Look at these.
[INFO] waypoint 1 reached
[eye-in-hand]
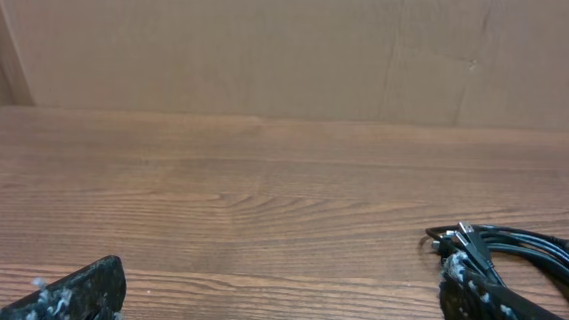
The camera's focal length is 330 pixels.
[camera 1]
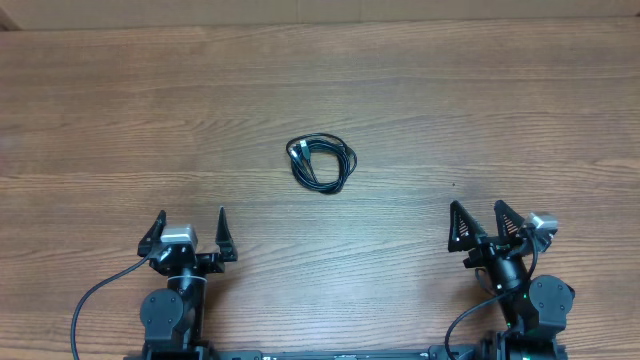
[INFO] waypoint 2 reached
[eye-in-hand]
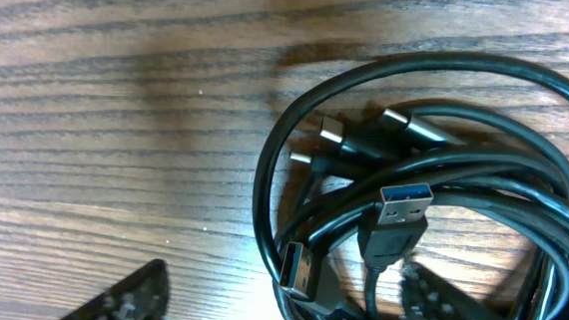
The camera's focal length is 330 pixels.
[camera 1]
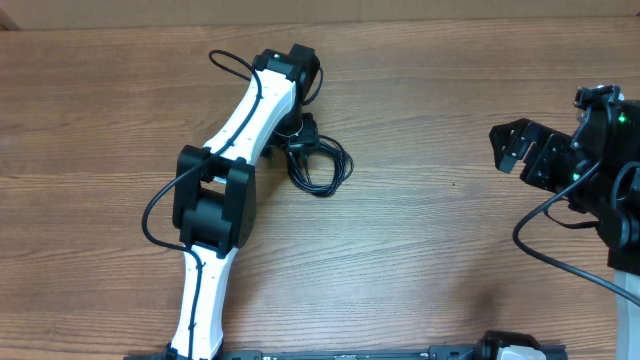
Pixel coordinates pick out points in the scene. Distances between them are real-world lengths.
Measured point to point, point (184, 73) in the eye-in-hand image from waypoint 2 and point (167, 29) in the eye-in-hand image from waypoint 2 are 13 millimeters apart.
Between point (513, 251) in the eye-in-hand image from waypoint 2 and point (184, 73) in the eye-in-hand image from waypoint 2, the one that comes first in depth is point (184, 73) in the eye-in-hand image from waypoint 2.
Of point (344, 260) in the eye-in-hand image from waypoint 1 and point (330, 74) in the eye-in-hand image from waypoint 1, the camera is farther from point (330, 74) in the eye-in-hand image from waypoint 1.
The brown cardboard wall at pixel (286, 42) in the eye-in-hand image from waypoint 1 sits 561 millimeters from the camera.
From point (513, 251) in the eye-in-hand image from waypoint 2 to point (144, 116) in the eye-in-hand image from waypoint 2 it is 147 millimeters.
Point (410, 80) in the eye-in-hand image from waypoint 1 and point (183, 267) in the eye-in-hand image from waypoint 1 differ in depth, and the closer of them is point (183, 267) in the eye-in-hand image from waypoint 1.
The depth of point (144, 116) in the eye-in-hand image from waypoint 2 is 109 millimeters.
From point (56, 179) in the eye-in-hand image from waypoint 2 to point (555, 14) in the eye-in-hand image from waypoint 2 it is 171 millimeters.
